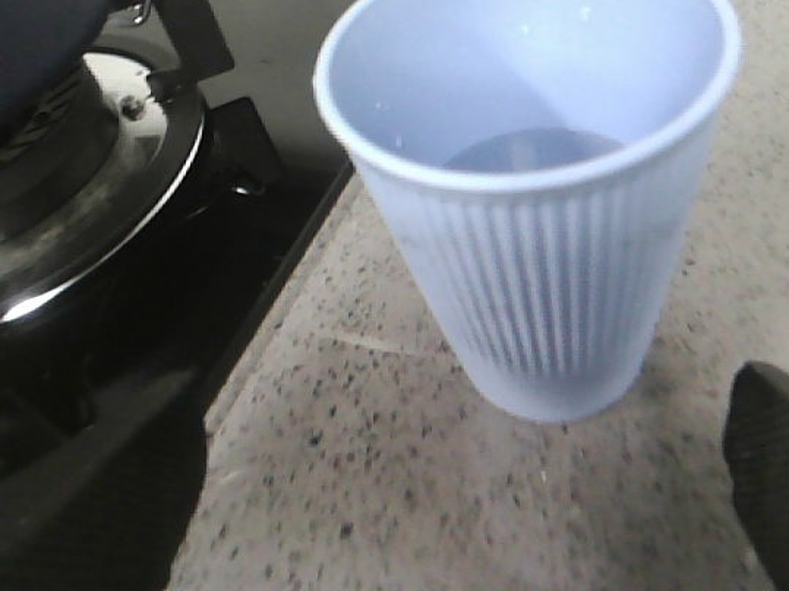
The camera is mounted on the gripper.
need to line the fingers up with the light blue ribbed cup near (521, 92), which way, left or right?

Right.

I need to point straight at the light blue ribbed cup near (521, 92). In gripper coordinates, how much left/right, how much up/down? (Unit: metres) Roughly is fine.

0.01 m right, 0.04 m up.

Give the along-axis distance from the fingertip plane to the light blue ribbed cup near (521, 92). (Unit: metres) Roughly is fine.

0.09 m.

